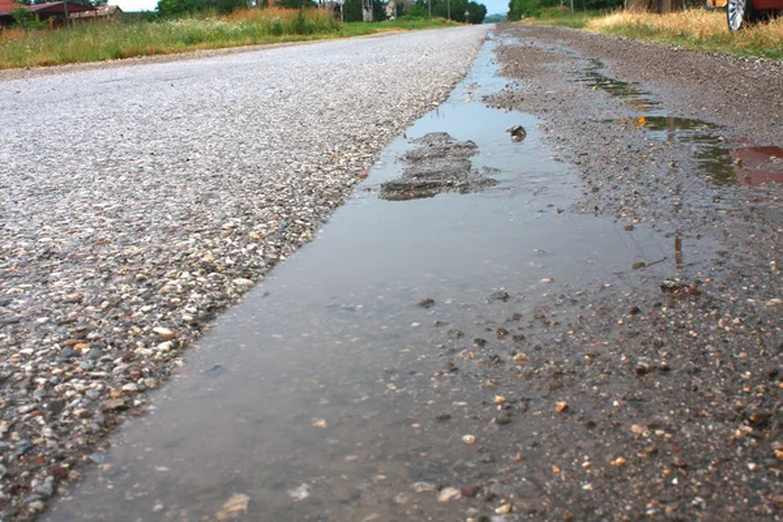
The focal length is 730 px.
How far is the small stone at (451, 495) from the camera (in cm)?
179.2
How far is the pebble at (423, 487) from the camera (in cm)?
182.9
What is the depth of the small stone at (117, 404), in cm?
230.1
